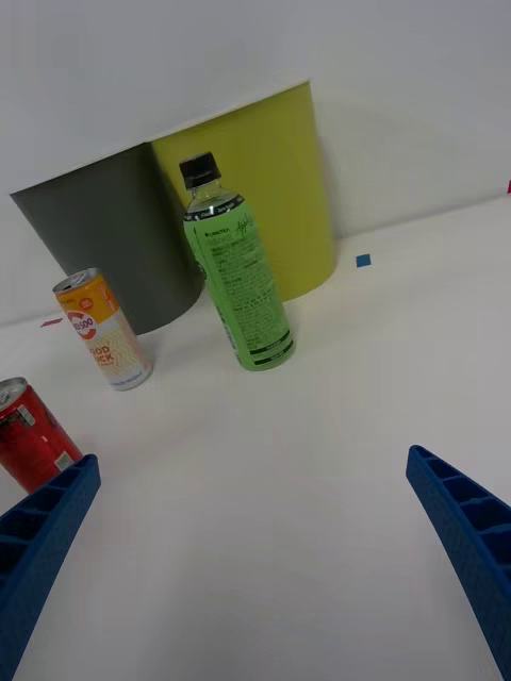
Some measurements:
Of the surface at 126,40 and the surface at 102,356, the surface at 126,40 is higher.
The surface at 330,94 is 7.9 in above the work surface.
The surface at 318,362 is 0.0 in above the work surface.
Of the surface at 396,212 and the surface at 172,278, the surface at 396,212 is lower.
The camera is 9.4 in above the work surface.
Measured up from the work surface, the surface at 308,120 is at 7.5 in.
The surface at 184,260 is 2.4 in above the work surface.
